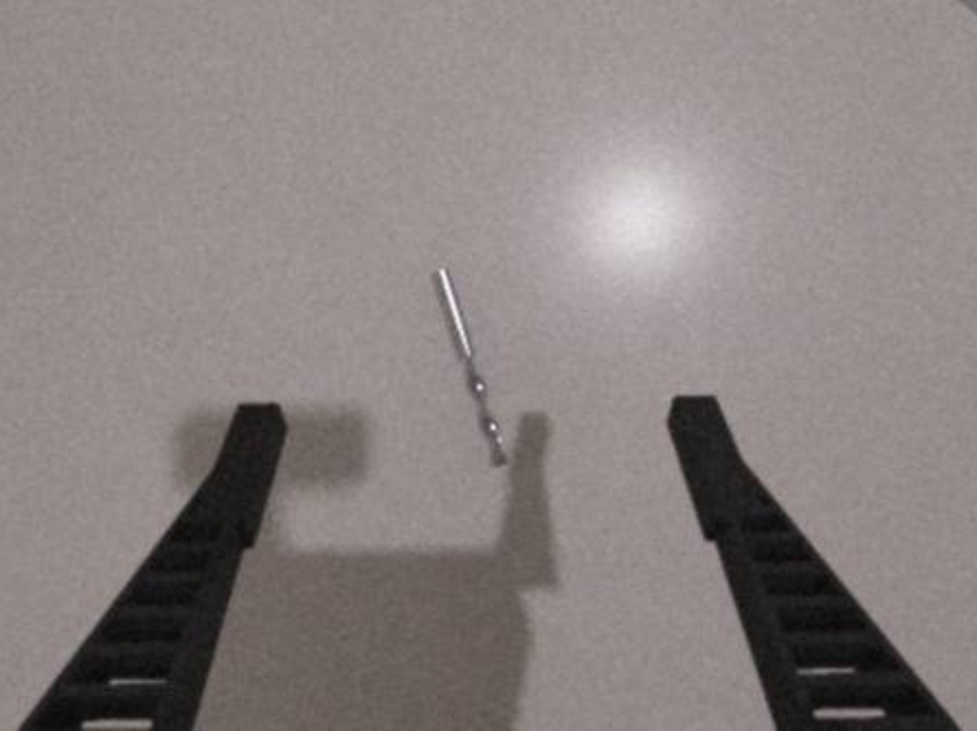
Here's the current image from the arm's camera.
Along the approach direction, how far is the drill bit at (468, 361) past the fingertips?
A. 3.3 inches
B. 6.5 inches
C. 12.7 inches
Answer:
A
The spot at (631, 310), relative to the gripper: left side or right side?
A. right
B. left
Answer:
A
fingertips to the spot at (881, 514) under 20 inches?
A. Yes
B. No
Answer:
A
